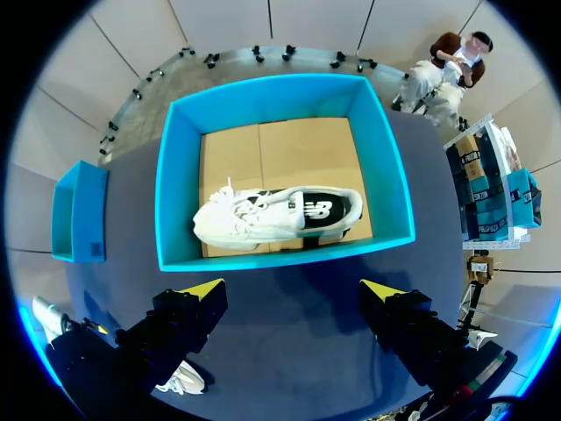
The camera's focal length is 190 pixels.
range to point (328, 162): 373 millimeters
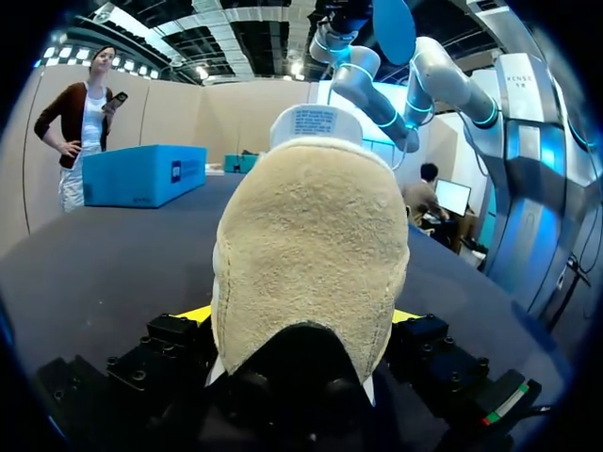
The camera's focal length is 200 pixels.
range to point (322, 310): 49 millimeters
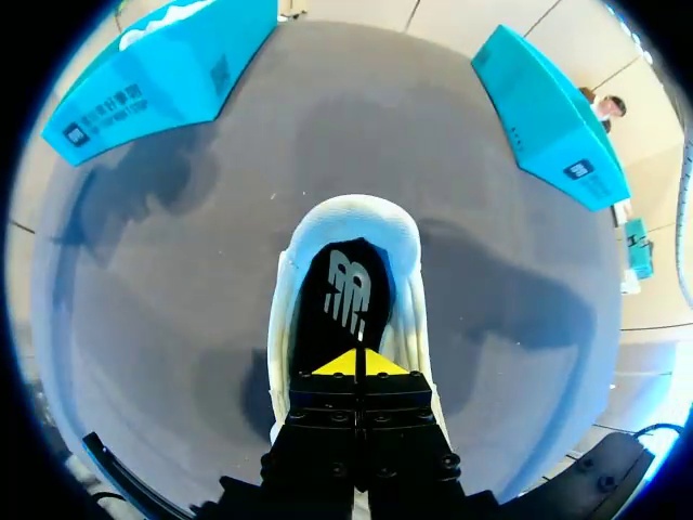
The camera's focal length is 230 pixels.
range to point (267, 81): 196 millimeters
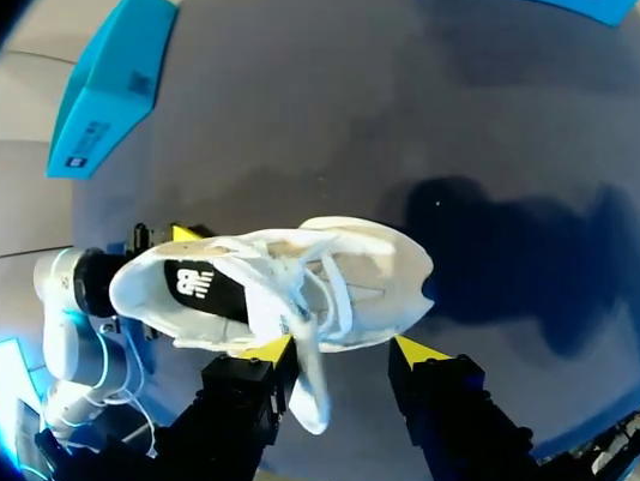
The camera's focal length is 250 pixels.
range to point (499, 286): 174 millimeters
